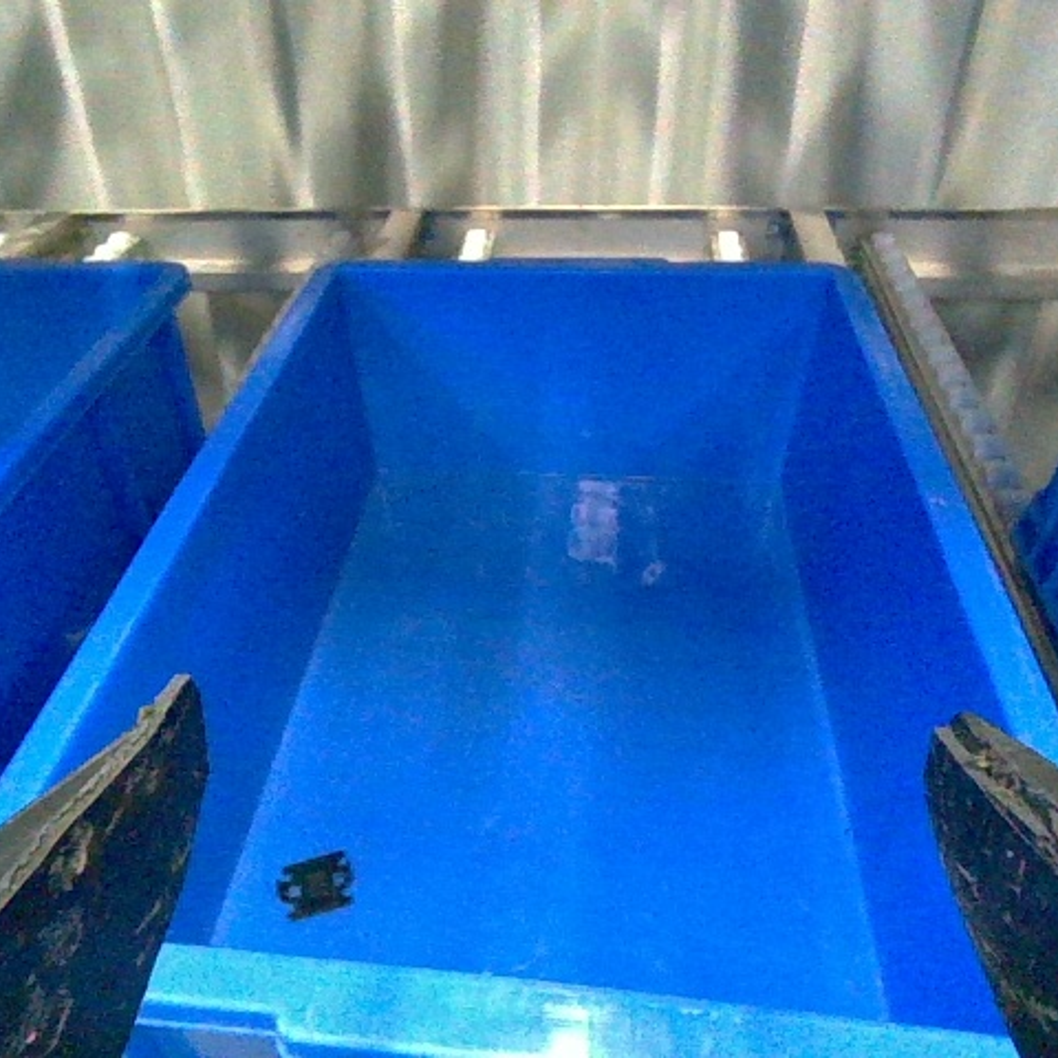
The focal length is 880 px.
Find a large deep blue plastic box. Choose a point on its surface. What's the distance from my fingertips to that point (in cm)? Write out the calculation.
Where the fingertips would meet: at (561, 737), depth: about 10.0 cm
Large deep blue plastic box: at (576, 596), depth: about 60.5 cm
Forward = object depth - fingertip depth = 60.5 - 10.0 = 50.5 cm
Right of the fingertips: about 5.0 cm
Down from the fingertips: about 1.6 cm
Total distance = sqrt(forward^2 + right^2 + down^2) = sqrt(50.5^2 + 5.0^2 + 1.6^2) = 50.8 cm
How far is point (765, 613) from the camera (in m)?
0.581
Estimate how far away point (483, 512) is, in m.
0.681
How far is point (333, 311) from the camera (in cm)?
63.1
